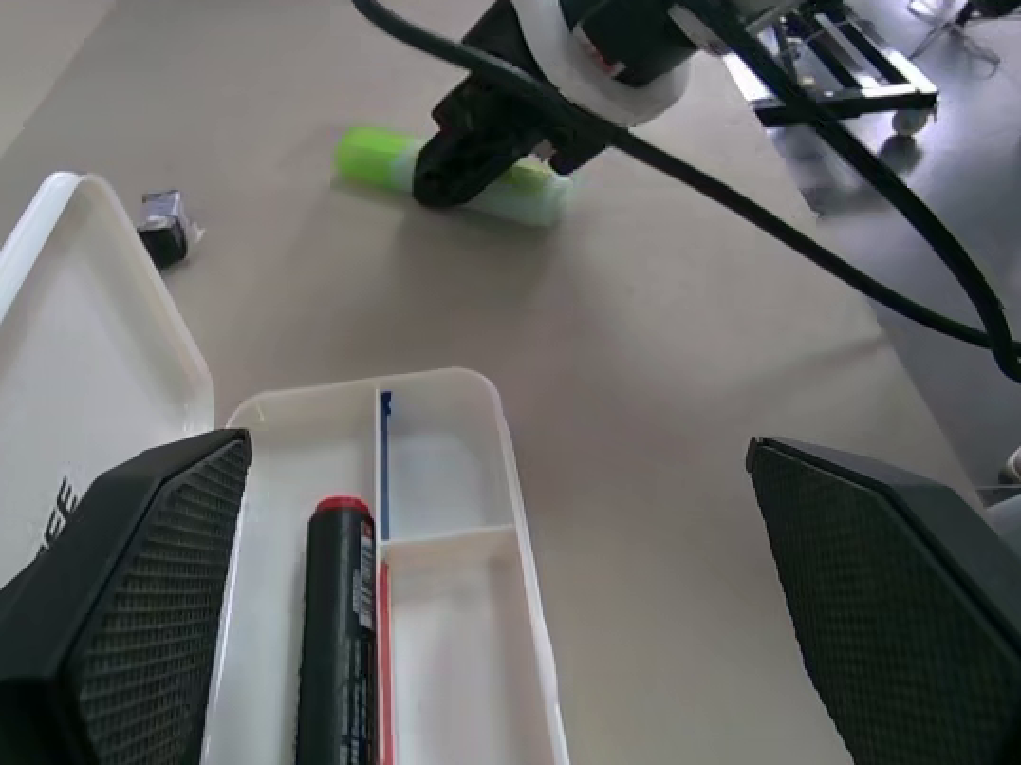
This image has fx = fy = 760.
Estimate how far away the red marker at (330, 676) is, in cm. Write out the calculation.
True size ≈ 1.6 cm
Edge pixels: (300, 676), (376, 676)
Apparent size = 376 - 300 = 76 px
Distance = focal length * true size / apparent size = 760 * 1.6 / 76 = 16.0 cm
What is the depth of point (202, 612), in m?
0.083
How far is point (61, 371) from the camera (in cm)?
15.0
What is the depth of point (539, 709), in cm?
15.9
